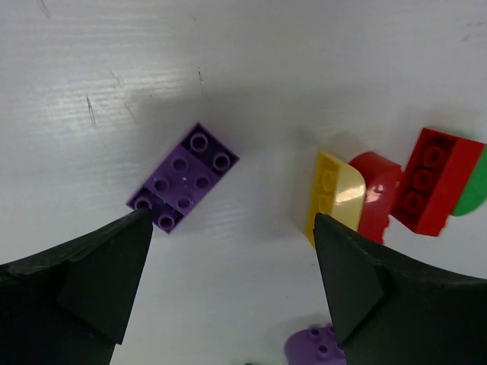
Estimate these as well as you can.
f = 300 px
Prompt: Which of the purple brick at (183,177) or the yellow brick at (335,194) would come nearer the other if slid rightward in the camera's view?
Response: The purple brick.

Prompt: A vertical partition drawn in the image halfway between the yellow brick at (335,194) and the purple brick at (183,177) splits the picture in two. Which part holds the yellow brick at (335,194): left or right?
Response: Right.

